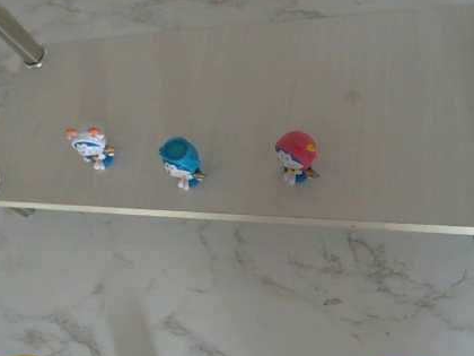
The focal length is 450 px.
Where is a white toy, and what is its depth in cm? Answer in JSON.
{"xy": [89, 145], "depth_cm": 38.5}
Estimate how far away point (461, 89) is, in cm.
33.9
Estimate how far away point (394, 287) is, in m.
0.361
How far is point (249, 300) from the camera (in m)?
0.393
